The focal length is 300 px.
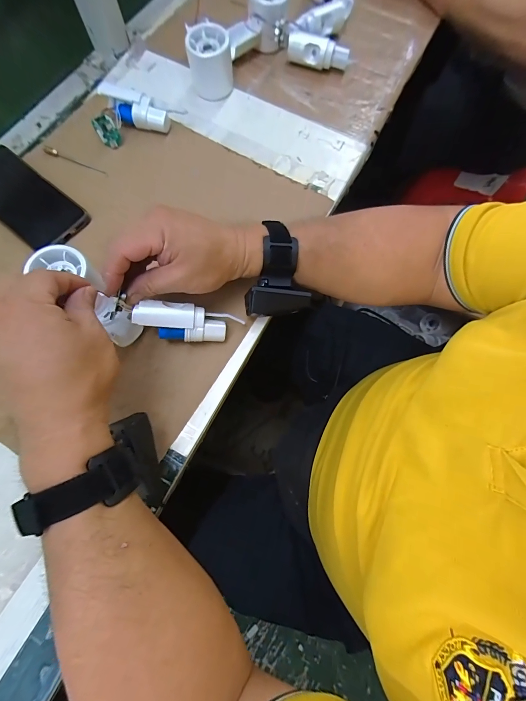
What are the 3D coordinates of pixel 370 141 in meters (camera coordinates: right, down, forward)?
(0.155, -0.299, 0.429)

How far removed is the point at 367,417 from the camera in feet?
1.071

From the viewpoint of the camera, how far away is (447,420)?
227 millimetres

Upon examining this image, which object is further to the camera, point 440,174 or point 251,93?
point 440,174

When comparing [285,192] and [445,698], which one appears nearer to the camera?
[445,698]

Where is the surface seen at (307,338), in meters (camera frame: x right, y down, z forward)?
(0.075, -0.020, 0.505)

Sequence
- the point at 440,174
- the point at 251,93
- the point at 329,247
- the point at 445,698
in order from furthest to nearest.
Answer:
the point at 440,174 > the point at 251,93 > the point at 329,247 > the point at 445,698

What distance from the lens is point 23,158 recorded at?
0.396 meters

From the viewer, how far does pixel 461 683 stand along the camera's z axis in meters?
0.143

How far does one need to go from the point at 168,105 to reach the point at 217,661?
0.622 metres

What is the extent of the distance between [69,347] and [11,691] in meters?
0.305

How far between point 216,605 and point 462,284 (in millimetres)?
340

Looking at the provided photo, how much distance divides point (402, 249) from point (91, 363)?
292mm

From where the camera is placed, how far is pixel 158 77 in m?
0.456

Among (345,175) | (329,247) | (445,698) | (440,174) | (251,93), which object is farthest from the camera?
(440,174)

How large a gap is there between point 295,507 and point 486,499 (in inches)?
11.43

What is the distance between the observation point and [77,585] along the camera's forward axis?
0.173 m

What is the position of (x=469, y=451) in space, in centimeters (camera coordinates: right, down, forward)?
(13.8, 6.8, 20.1)

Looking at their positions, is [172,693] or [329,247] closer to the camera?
[172,693]

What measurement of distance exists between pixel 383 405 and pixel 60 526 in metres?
0.286

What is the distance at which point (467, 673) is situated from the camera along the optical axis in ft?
0.469

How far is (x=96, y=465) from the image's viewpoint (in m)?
0.199

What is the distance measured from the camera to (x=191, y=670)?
17.3cm
